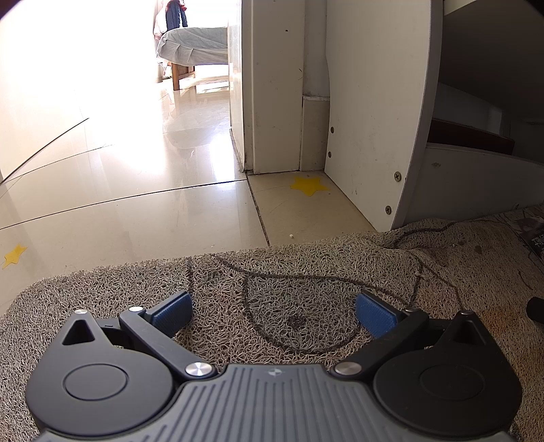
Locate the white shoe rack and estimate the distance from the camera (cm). [374, 119], 19.4 cm
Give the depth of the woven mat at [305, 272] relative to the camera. 17.7 cm.
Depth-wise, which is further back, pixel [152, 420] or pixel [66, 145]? Pixel [66, 145].
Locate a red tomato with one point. No red tomato in this image.
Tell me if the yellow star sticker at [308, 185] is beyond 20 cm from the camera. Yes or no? Yes.
